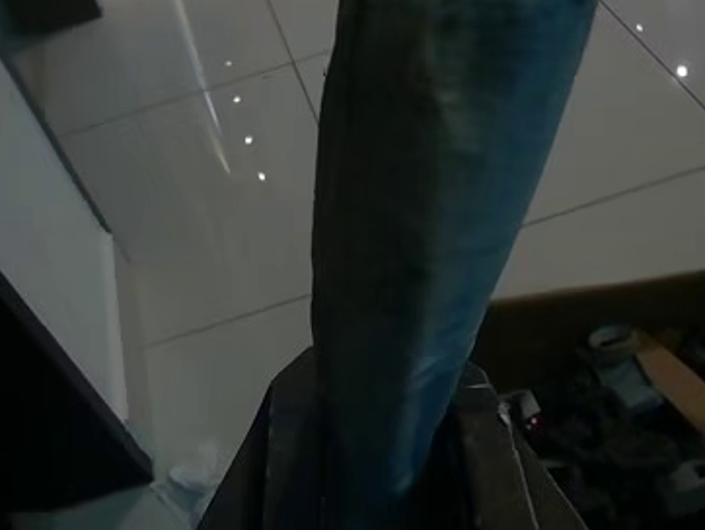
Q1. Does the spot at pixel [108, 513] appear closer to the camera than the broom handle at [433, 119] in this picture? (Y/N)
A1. N

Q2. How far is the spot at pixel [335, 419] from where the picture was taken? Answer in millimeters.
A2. Roughly 72 millimeters from the viewpoint.

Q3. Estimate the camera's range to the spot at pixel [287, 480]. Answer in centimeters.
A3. The camera is 7.2 centimeters from the spot at pixel [287, 480].

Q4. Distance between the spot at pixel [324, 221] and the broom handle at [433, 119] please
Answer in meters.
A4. Around 0.012 meters.

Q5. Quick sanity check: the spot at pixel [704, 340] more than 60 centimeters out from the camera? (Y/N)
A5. Y

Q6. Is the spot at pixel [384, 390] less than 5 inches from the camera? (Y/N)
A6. Y

